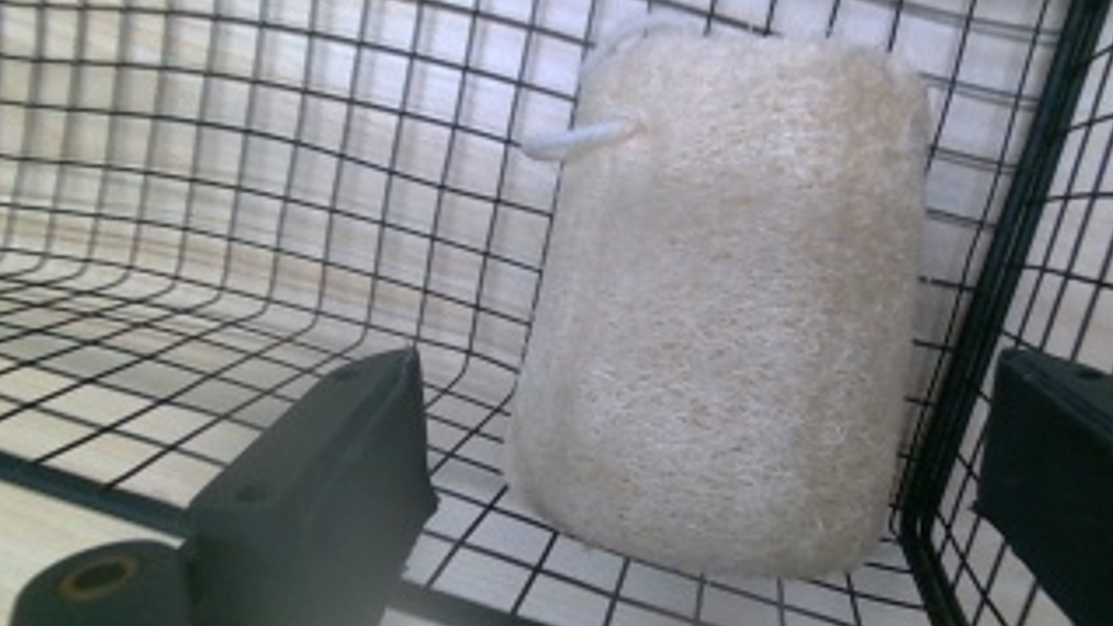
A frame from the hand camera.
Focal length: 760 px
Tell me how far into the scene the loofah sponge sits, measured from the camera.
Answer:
10.8 cm.
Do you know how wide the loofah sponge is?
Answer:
5.7 cm.
